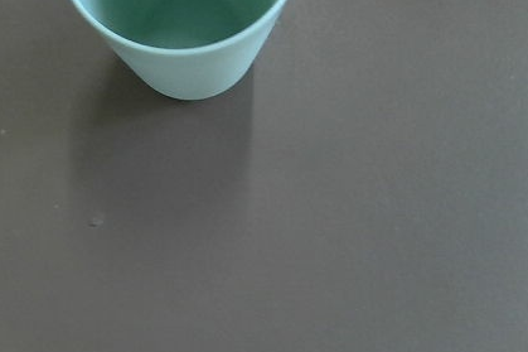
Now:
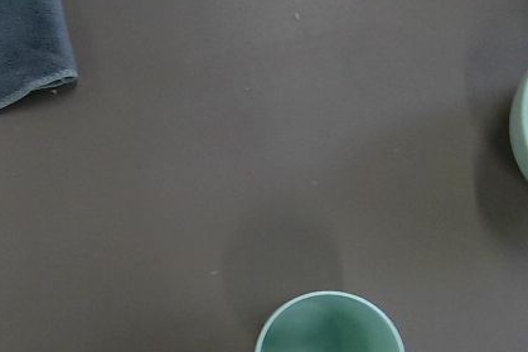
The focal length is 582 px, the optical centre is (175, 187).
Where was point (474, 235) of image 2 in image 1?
out of view
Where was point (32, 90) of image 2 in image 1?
out of view
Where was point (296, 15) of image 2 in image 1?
out of view
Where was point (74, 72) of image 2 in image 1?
out of view
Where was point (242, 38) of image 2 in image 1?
out of view
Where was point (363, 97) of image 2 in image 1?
out of view
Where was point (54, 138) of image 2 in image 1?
out of view
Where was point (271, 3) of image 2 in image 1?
out of view
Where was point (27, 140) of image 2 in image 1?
out of view
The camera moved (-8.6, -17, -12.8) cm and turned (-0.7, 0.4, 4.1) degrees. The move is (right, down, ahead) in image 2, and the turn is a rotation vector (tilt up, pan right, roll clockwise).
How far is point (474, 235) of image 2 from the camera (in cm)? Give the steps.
In image 1: out of view, so can't triangulate
Estimated depth ~ 38.9 cm
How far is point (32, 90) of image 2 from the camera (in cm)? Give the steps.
In image 1: out of view, so can't triangulate
Estimated depth ~ 40.8 cm
